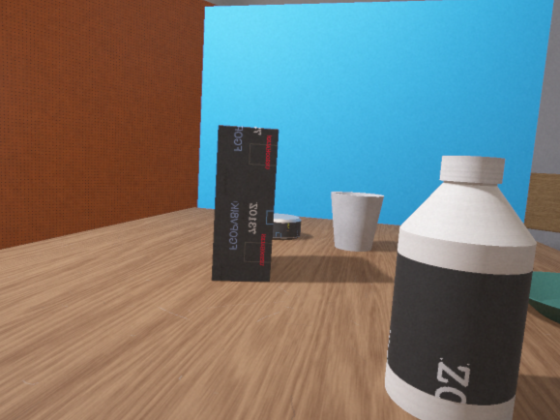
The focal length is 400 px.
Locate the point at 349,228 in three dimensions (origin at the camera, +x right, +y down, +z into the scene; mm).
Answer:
(105, 28, 608)

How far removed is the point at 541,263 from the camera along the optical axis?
0.611 metres

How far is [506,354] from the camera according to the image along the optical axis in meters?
0.194

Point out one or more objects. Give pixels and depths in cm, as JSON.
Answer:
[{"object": "bottle", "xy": [460, 302], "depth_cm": 19.1}, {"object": "box", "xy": [244, 203], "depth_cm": 41.1}, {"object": "cup", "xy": [355, 220], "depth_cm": 60.3}]

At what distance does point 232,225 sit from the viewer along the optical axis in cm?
41.2

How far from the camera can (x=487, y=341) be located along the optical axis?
191mm

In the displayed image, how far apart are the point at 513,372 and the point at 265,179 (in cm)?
27.2

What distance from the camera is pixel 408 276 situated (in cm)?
21.0

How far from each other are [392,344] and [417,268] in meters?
0.050

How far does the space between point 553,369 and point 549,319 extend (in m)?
0.114

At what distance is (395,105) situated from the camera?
97.1 cm

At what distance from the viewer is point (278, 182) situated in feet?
3.439

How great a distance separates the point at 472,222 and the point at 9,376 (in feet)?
0.842

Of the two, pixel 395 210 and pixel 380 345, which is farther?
pixel 395 210

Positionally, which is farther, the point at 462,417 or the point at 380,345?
the point at 380,345

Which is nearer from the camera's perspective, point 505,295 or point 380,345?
point 505,295

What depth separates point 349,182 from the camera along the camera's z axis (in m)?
1.010

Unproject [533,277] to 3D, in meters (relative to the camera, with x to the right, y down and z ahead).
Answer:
(0.276, 0.073, 0.442)
